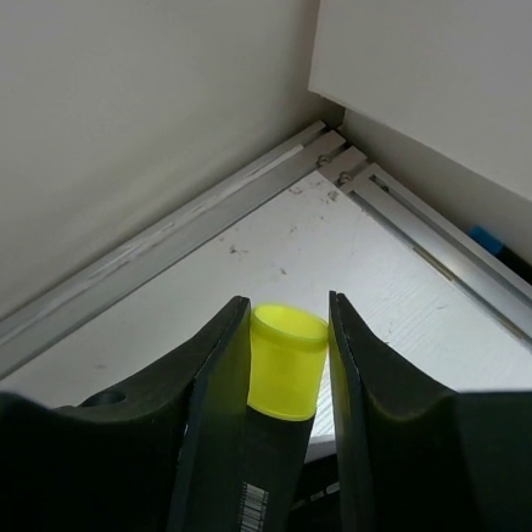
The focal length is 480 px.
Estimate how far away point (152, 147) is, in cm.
36.3
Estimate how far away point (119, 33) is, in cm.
28.0
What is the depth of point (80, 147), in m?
0.315
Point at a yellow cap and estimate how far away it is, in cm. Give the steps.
Location: (287, 336)
Edges: (287, 419), (289, 307)
Size in the image = sqrt((289 - 287)^2 + (419 - 307)^2) = 112 px
Physical size: about 3.5 cm
Distance = focal length * physical size / size in the image = 480 * 3.5 / 112 = 15.0 cm
